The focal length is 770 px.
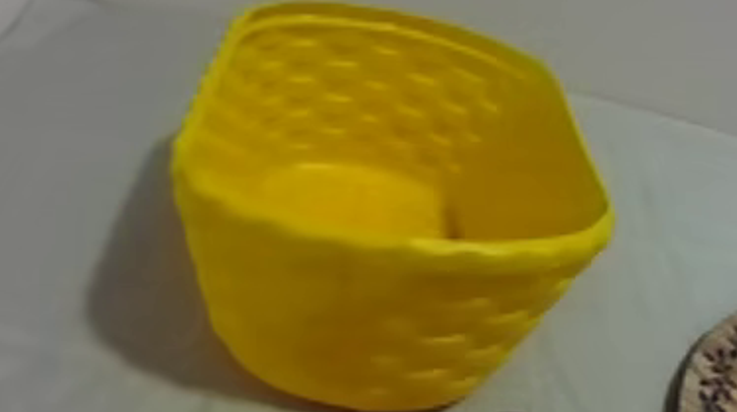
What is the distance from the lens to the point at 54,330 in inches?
14.16

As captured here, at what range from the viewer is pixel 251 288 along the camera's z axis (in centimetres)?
30.1

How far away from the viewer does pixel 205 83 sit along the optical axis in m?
0.351

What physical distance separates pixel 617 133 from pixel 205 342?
43.0cm

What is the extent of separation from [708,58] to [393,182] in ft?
1.202

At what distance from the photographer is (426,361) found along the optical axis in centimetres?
32.2

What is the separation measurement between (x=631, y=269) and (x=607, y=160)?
14.2 centimetres

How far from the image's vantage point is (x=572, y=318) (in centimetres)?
43.5

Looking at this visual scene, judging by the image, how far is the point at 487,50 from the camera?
46.7 cm

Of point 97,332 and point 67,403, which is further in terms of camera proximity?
point 97,332

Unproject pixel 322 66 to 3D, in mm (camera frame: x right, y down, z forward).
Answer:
(-30, -88, 474)

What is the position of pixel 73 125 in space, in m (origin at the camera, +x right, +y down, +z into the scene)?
(-0.209, -0.059, 0.511)

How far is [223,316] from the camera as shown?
1.075 feet

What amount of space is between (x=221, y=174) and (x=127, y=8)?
1.169 ft

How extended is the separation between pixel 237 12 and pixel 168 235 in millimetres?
332

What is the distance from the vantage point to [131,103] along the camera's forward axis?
21.45 inches

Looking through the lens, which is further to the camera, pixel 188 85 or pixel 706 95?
pixel 706 95

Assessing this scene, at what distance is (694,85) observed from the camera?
68.5 centimetres

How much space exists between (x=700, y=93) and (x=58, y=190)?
0.575 m

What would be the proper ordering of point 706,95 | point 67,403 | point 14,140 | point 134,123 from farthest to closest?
1. point 706,95
2. point 134,123
3. point 14,140
4. point 67,403

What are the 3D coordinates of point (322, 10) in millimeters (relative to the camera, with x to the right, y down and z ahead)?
(-30, -119, 457)

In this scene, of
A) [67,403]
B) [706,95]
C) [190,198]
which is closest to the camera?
[190,198]

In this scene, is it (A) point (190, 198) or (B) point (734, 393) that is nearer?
(A) point (190, 198)
